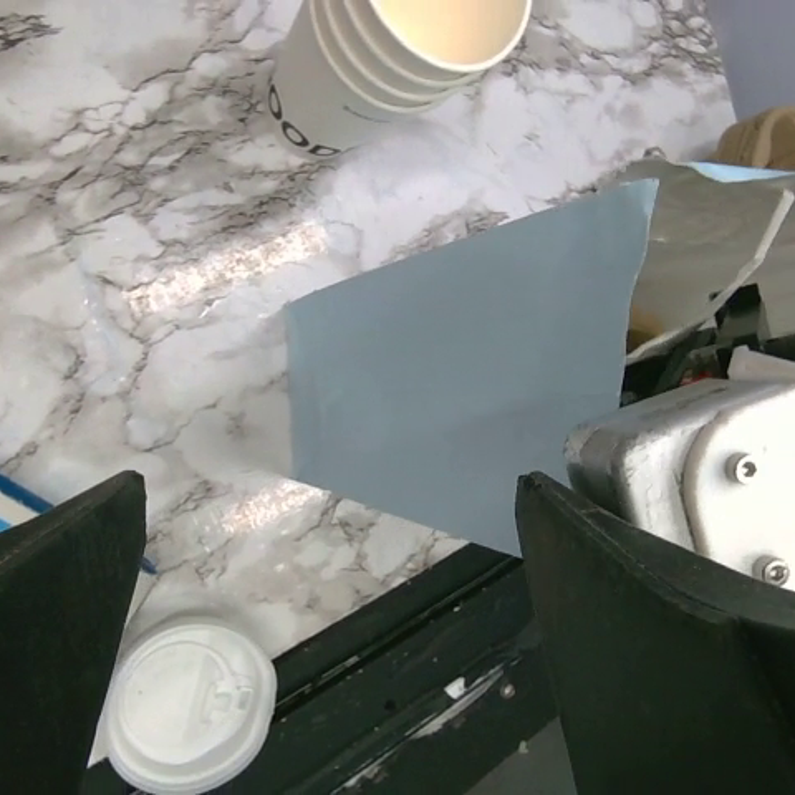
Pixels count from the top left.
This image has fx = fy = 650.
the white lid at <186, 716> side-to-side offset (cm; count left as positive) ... 9.0
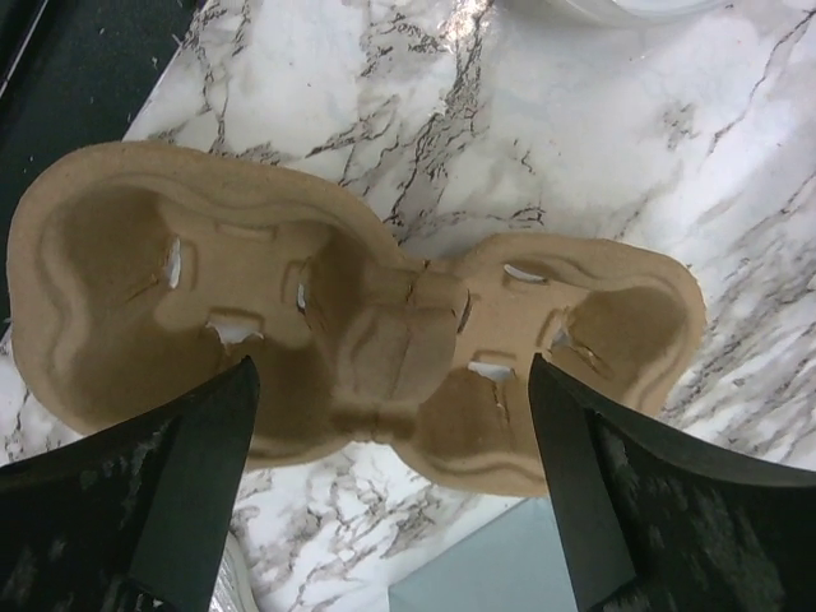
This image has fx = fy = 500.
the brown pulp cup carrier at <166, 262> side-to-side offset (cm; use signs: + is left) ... 7.9
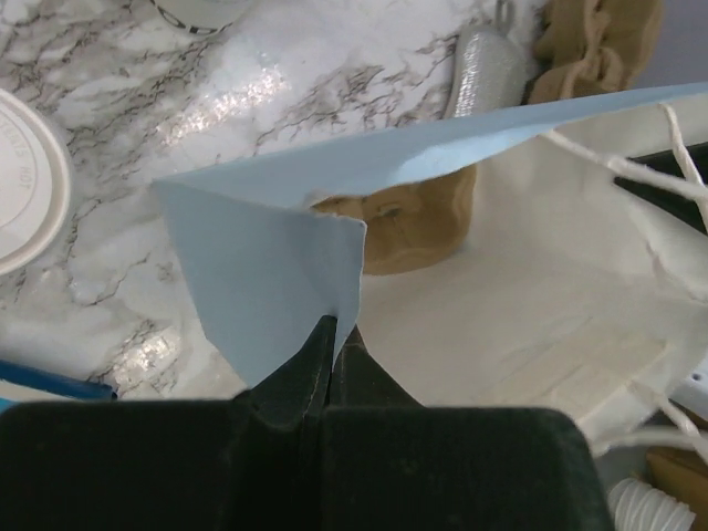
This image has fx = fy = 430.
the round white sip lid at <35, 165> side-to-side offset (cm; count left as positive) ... 13.2
